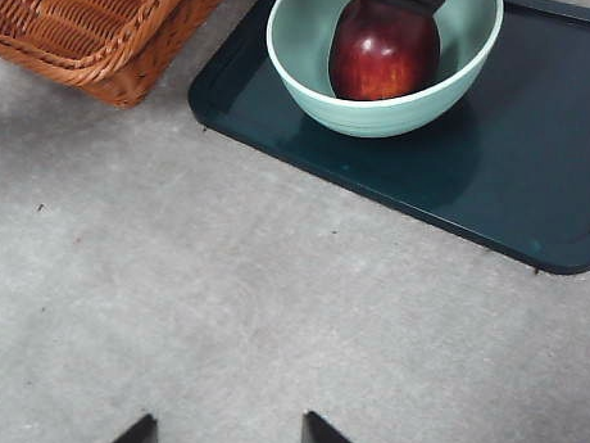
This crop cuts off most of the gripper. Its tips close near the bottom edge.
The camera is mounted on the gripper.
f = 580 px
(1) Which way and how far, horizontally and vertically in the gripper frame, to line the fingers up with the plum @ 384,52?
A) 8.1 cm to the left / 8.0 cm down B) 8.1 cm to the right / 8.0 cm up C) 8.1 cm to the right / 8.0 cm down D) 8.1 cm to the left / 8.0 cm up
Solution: B) 8.1 cm to the right / 8.0 cm up
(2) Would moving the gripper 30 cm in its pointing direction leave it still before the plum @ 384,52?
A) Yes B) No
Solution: B) No
